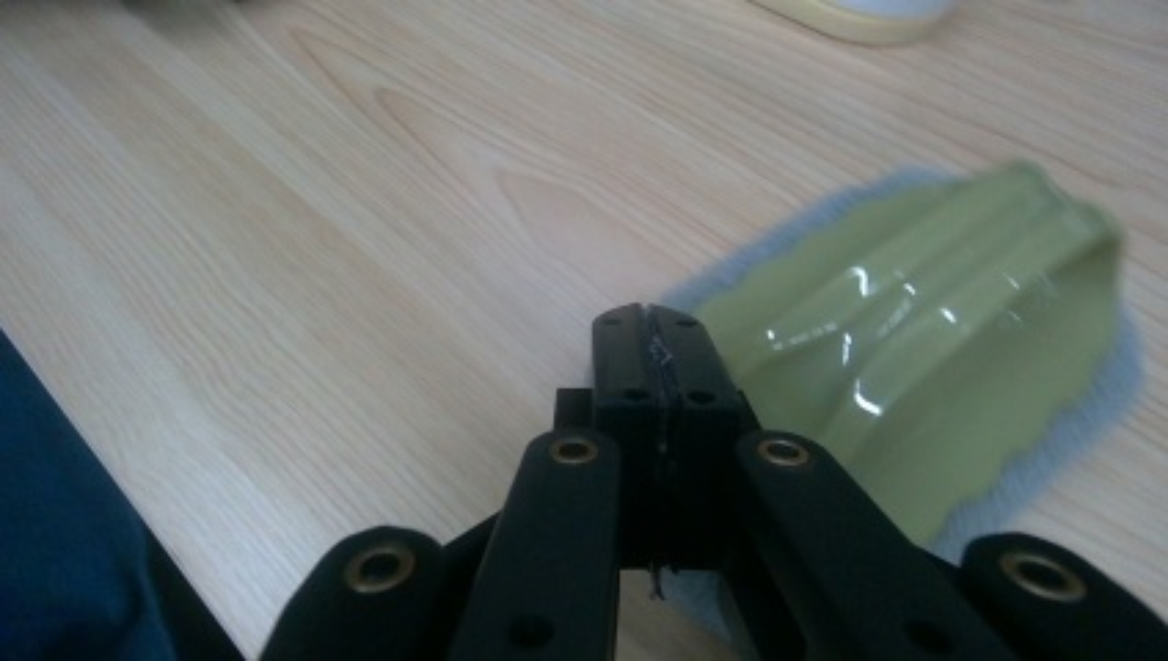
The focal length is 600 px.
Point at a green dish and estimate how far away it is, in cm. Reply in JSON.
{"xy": [935, 359], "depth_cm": 13.5}
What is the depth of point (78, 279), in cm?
16.3
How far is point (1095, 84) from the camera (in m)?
0.21
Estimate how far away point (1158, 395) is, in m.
0.15
